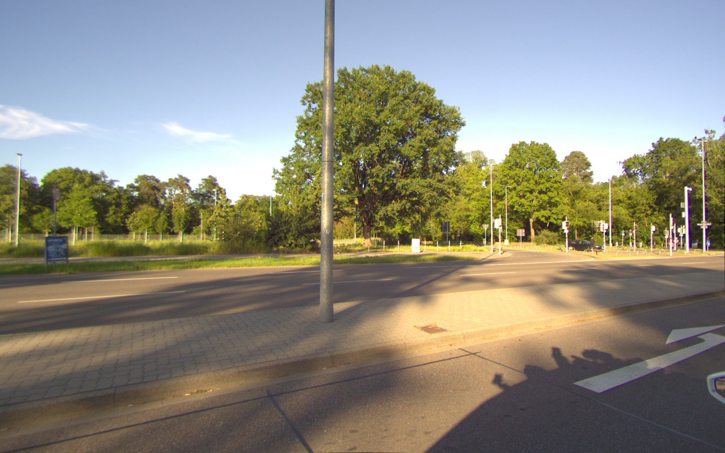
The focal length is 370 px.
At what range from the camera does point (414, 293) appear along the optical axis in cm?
802

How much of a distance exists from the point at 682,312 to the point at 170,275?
13.0 metres

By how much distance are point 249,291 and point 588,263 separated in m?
16.7

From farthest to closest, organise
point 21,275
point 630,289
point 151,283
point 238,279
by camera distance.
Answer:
point 21,275 > point 238,279 > point 151,283 > point 630,289

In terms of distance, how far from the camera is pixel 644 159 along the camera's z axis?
77.7 m

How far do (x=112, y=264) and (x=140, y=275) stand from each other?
162 inches

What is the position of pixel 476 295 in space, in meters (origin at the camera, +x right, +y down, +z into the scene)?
(2.27, 1.31, 7.58)

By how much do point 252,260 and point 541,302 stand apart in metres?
12.9

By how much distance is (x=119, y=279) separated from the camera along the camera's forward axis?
34.1 ft

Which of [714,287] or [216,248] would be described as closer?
[714,287]

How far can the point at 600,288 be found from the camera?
888cm

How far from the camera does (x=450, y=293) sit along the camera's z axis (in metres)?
7.70

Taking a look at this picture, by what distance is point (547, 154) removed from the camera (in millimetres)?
75704

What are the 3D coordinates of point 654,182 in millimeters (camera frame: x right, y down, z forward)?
(58787, -9142, 75480)

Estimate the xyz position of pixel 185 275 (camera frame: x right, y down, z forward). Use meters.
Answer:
(-5.51, 1.37, 11.41)

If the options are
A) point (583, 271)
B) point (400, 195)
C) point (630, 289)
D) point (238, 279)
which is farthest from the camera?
point (400, 195)

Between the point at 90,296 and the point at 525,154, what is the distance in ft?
263

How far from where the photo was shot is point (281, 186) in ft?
135

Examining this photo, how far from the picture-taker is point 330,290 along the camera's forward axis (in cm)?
884

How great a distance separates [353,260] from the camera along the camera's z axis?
19170 mm

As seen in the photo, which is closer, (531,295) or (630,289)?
(531,295)

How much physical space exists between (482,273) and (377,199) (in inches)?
1369
